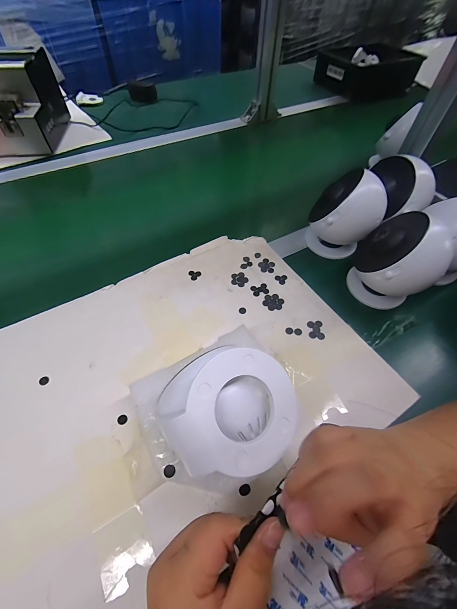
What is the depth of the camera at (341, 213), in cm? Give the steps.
Edge pixels: (379, 178), (312, 251)
Physical size ≈ 15.1 cm
Size in the image = √((379 − 312)² + (251 − 178)²) = 99 px
Focal length ≈ 280 px
Distance = focal length × physical size ÷ size in the image = 280 × 15.1 ÷ 99 = 42.7 cm
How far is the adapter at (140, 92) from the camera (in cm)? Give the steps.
Edge pixels: (128, 92), (157, 92)
Physical size ≈ 8.3 cm
Size in the image = 157 − 128 = 29 px
Distance = focal length × physical size ÷ size in the image = 280 × 8.3 ÷ 29 = 80.1 cm
